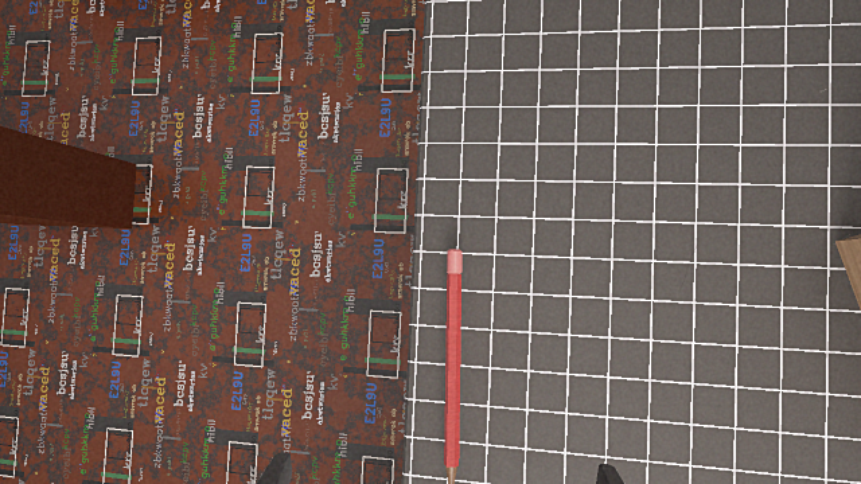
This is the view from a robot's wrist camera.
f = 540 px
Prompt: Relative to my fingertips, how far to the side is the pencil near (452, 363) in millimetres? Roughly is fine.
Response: right 3 millimetres

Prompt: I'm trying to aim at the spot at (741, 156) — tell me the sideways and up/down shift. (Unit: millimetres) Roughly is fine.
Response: right 165 millimetres, up 34 millimetres

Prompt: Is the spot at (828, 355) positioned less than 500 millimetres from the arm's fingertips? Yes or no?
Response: yes

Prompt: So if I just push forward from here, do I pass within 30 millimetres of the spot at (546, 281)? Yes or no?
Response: no

